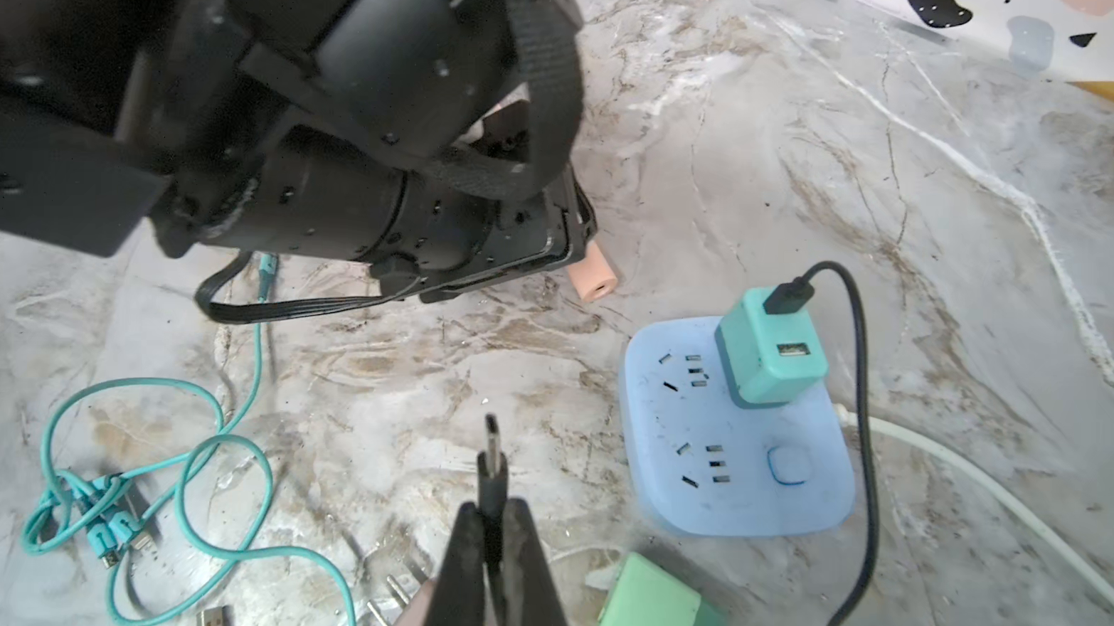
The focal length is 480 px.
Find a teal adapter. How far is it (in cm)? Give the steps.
Position in the image: (772, 356)
Opposite edges: (721, 363), (814, 329)
Size in the image = sqrt((814 - 721)^2 + (363 - 329)^2) = 99 px
True size ≈ 4.3 cm
Distance from the camera = focal length * true size / size in the image = 480 * 4.3 / 99 = 20.8 cm
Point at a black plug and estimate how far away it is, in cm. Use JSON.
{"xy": [792, 294], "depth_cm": 19.6}
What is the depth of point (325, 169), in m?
0.135
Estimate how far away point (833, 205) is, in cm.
31.8
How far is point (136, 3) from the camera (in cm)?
11.5
